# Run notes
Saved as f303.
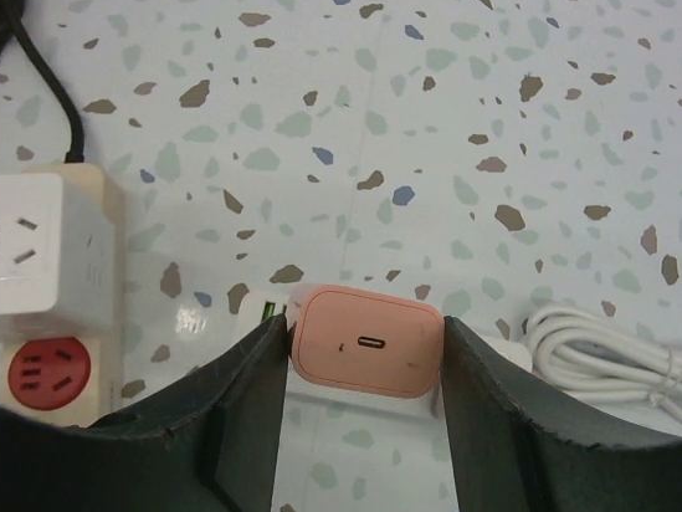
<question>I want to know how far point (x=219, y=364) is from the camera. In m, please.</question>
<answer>0.105 meters.</answer>
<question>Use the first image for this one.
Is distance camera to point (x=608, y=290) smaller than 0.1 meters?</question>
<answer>No.</answer>
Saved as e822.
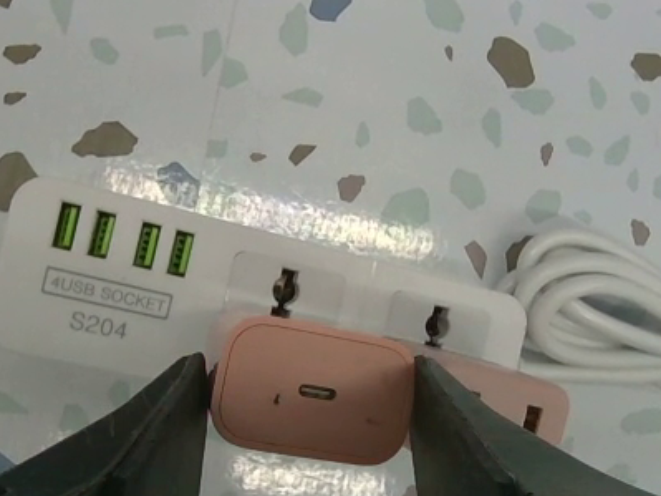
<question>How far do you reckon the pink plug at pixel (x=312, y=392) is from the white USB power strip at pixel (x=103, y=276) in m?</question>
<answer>0.073 meters.</answer>
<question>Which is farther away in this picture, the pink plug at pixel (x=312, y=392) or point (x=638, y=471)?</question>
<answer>Point (x=638, y=471).</answer>
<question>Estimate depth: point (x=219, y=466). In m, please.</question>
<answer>0.212 meters.</answer>
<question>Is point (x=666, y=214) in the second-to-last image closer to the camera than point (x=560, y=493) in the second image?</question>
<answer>No.</answer>
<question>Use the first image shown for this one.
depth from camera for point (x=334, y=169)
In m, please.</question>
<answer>0.313 meters.</answer>
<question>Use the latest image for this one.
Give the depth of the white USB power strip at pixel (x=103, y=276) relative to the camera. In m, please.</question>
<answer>0.175 meters.</answer>
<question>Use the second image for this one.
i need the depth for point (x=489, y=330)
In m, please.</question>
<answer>0.206 meters.</answer>
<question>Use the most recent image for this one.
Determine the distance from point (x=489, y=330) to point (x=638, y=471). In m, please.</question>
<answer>0.110 meters.</answer>
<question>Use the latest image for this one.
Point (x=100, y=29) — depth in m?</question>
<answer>0.206 meters.</answer>
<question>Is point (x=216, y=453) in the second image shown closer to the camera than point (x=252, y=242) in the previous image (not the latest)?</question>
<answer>Yes.</answer>
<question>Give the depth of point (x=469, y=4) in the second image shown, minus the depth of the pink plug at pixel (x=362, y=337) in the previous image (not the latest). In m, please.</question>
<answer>0.104 meters.</answer>
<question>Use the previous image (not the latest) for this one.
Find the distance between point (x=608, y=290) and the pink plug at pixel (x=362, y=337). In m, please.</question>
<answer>0.232 meters.</answer>
